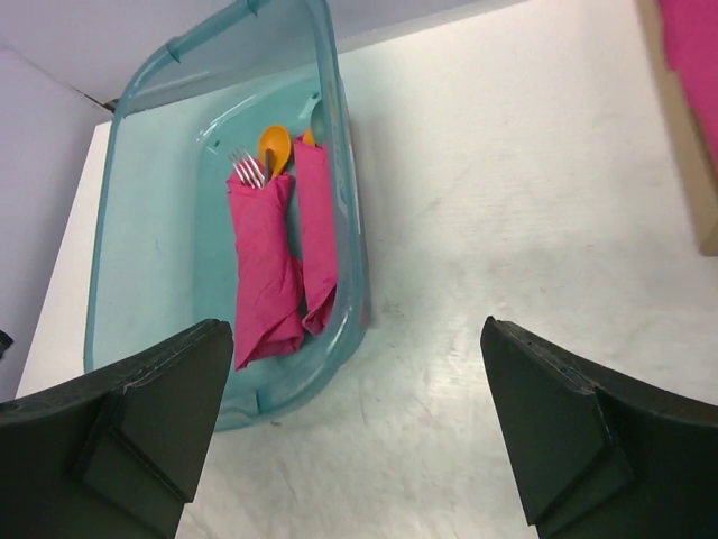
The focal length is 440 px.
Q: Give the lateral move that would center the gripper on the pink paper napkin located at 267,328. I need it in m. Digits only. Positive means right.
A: -0.065
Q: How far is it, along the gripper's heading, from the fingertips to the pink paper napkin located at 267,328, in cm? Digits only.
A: 10.0
